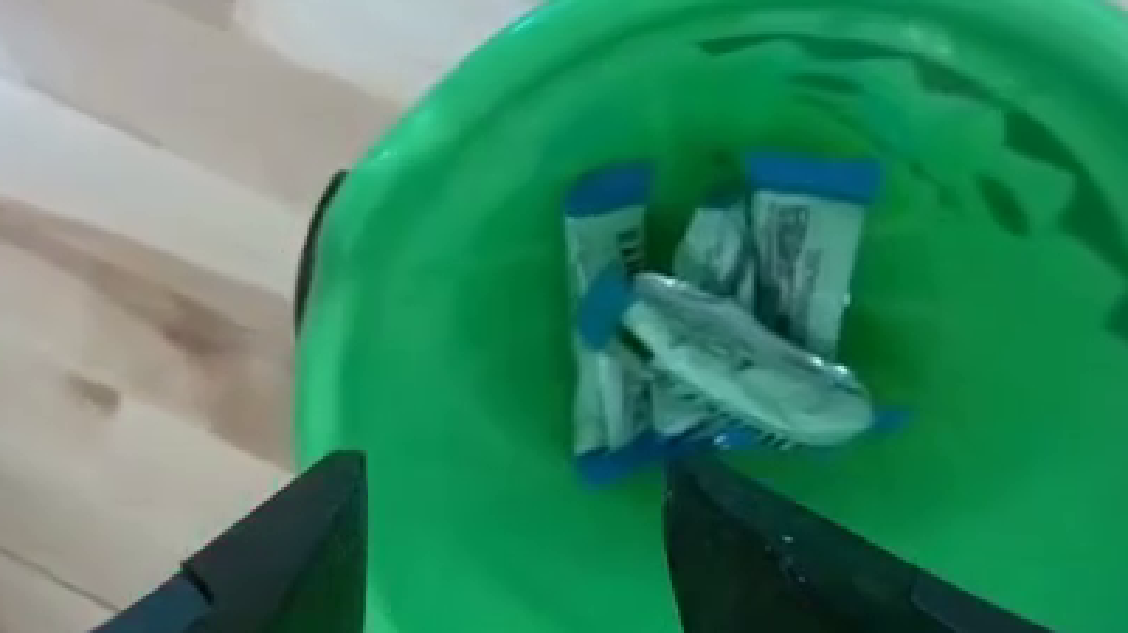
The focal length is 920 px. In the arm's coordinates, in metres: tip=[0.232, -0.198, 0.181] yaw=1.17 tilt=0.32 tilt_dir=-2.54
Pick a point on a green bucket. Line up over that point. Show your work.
Green bucket: at (1098, 327)
Spot straight below the gripper: (635, 323)
Error right in the image ~ 0.092 m
Error up in the image ~ 0.009 m
Image right, in the arm's axes = (cos(yaw), sin(yaw)) = (cos(1.17), sin(1.17)) = (0.390, 0.921)
Image up, in the arm's axes = (-sin(yaw), cos(yaw)) = (-0.921, 0.390)
Move = error right * image right + error up * image up = 0.092 * (0.390, 0.921) + 0.009 * (-0.921, 0.390) = (0.028, 0.088) m
New position = tip + move = (0.232, -0.198) + (0.028, 0.088) = (0.260, -0.110) m
Length of the move = sqrt(0.028**2 + 0.088**2) = 0.092 m
Lined up before moving (within 0.02 m)? 0.092 >= 0.02, so no
